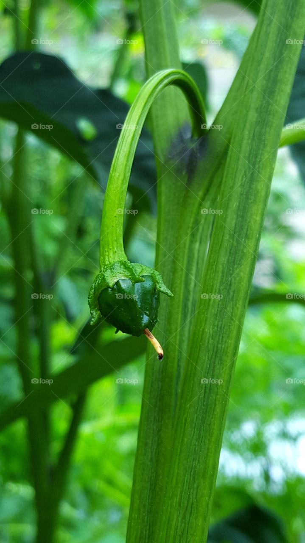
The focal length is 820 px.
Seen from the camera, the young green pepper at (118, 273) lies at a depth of 0.118 m.
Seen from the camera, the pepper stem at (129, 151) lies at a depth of 0.119 m.
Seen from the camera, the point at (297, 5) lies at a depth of 0.138 m.
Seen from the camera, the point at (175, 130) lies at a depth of 0.156 m.
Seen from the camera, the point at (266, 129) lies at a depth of 0.132 m.
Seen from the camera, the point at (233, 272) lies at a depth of 0.130 m.
